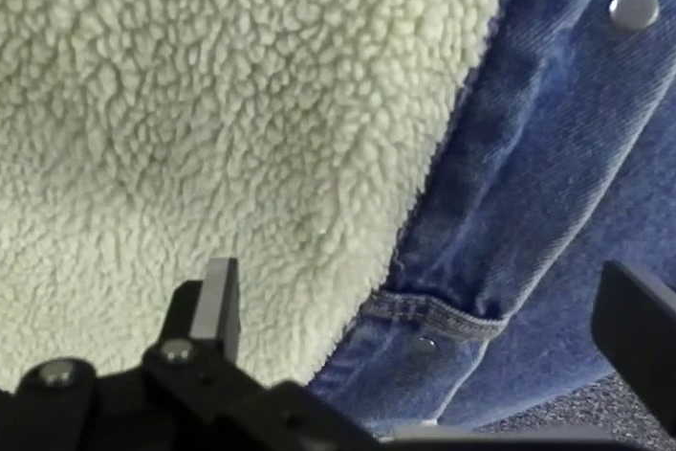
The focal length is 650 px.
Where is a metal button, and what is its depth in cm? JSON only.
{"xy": [636, 3], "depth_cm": 14.5}
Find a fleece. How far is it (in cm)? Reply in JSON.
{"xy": [67, 75], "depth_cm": 15.5}
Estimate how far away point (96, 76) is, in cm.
15.7
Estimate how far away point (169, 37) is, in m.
0.149
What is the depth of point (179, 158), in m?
0.171
